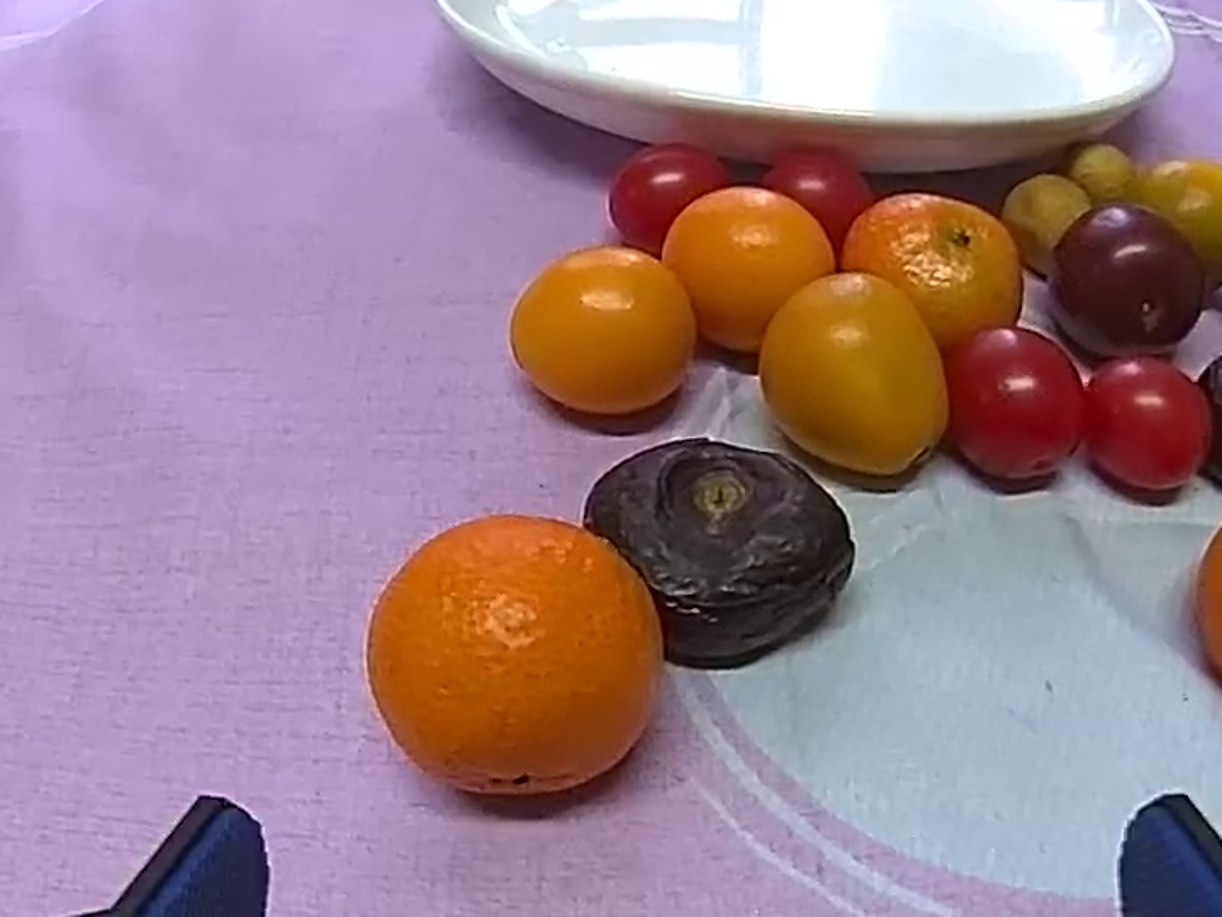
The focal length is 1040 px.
**Estimate the tangerine located at 513,646's real width, not how big it looks in the image. Tell me briefly.**
Roughly 0.044 m.

**I'm wondering how far the tangerine located at 513,646 is from the white plate located at 749,17. Tell me briefly.**
I'd say 0.292 m.

**Tell me the distance from the viewpoint to the tangerine located at 513,646. Tell me briefly.**
Its depth is about 0.142 m.

